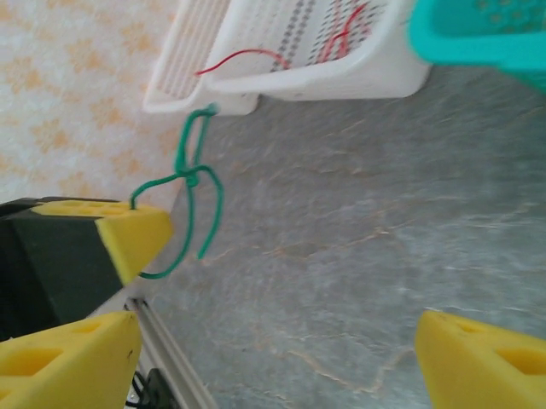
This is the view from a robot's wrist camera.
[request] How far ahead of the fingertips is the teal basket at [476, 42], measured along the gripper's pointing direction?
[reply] Around 0.100 metres.
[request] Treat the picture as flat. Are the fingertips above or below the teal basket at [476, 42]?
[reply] Below.
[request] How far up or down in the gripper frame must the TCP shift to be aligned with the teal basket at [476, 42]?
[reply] 0.072 metres up.
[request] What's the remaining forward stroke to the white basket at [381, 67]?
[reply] Around 0.186 metres.
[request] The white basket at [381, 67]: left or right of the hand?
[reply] Right.
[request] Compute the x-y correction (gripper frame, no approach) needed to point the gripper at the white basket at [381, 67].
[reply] 0.075 metres right and 0.055 metres up.
